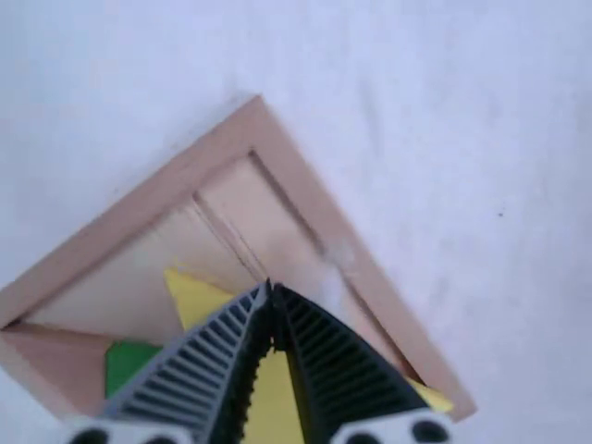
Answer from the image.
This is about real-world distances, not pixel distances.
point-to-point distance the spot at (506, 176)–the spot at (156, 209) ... 10.2 cm
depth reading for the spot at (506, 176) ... 11.8 cm
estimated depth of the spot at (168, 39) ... 11.1 cm
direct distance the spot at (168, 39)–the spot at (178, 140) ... 2.6 cm
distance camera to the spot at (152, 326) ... 14.0 cm
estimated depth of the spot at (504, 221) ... 12.3 cm
